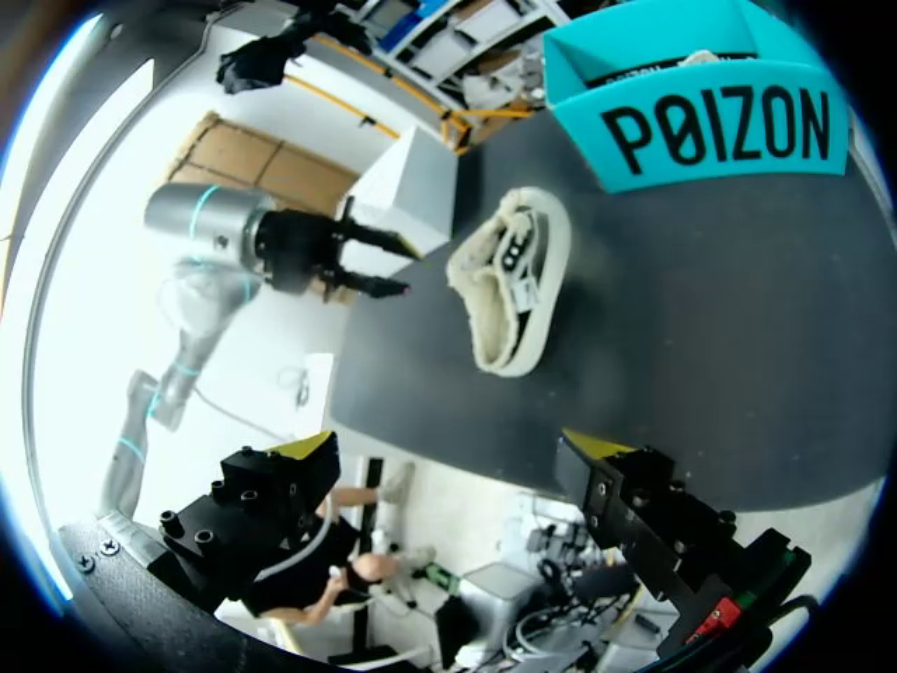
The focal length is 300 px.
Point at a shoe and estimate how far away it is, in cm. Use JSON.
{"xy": [513, 279], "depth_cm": 31.5}
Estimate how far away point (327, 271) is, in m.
0.31
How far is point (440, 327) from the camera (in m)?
0.51
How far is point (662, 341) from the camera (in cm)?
23.9
